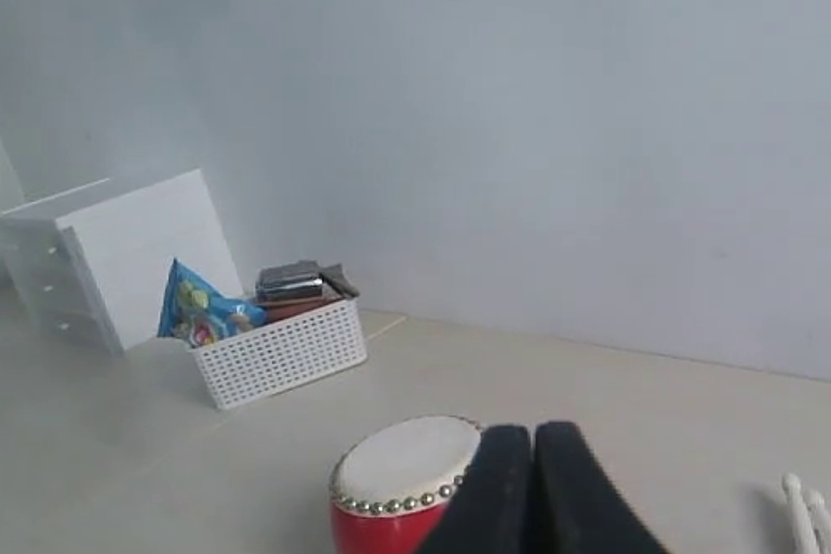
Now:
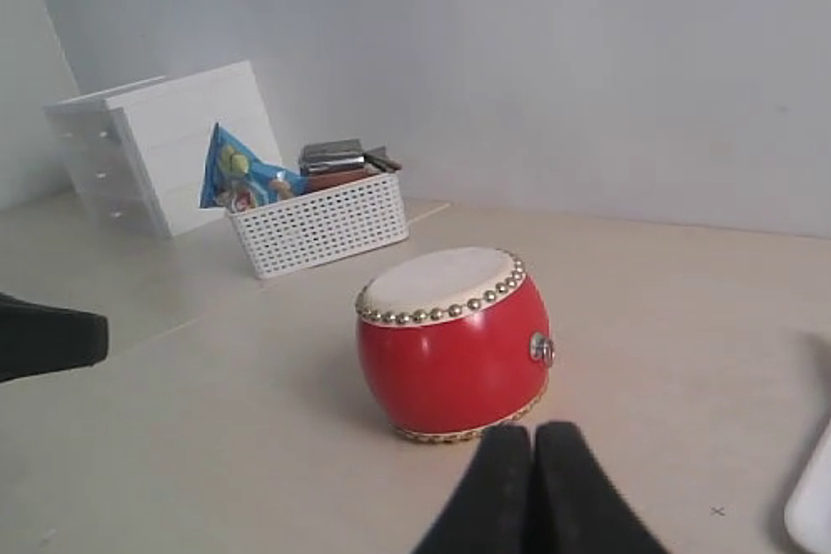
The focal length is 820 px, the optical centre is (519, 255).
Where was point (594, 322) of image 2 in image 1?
hidden
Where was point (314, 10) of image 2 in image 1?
[267, 132]
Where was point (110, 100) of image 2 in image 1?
[60, 220]
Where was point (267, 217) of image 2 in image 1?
[227, 350]
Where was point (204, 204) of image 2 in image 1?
[161, 334]
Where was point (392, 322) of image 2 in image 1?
[367, 512]
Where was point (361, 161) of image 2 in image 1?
[318, 283]
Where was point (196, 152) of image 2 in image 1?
[148, 269]
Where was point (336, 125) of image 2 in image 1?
[290, 238]
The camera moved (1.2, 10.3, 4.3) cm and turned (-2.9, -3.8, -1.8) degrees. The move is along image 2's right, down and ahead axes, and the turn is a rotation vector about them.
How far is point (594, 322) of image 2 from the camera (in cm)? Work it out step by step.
In image 1: hidden, so can't triangulate
Depth ~ 71.5 cm
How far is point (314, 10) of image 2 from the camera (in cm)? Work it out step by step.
In image 1: (267, 132)
Lens distortion: small
Corrected for the turn = (267, 132) rotated by (2.9, 3.8, 1.8) degrees = (328, 85)
Shift in y = 85 - 10 = 75 px
Pixels from centre = 85 - 255 = -170 px
Depth = (focal length * move down - pixels from centre * move ahead) / shift = (820 * 10.3 - (-170) * 4.3) / 75 = (8446 - (-731)) / 75 = 9177 / 75 = 122.4 cm
